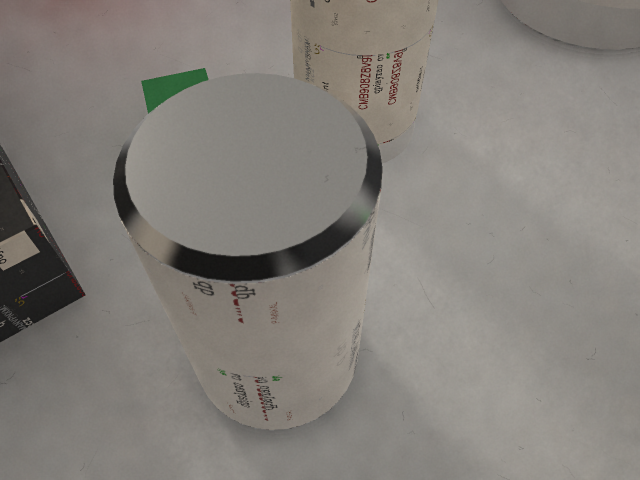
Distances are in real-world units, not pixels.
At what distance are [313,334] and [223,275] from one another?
0.136ft

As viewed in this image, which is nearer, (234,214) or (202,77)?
(234,214)

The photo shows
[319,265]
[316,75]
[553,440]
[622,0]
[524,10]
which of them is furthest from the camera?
[524,10]

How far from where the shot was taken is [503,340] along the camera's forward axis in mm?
246

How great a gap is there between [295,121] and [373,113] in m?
0.13

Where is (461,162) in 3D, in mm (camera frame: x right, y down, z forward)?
(73, -40, 300)

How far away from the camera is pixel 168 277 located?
13.4cm

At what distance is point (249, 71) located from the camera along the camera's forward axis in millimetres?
339

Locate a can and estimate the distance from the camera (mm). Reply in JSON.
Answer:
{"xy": [257, 238], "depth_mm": 128}

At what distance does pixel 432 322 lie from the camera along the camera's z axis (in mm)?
251

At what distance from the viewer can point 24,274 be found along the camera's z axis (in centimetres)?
22.6

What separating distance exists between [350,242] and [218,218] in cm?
3.0

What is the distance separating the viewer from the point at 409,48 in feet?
0.80

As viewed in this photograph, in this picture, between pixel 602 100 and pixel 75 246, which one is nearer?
pixel 75 246

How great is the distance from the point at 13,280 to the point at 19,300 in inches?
0.52

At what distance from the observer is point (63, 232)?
27.6cm

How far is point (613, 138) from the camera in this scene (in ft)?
1.02

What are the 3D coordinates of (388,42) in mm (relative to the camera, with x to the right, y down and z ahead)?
(28, -80, 236)
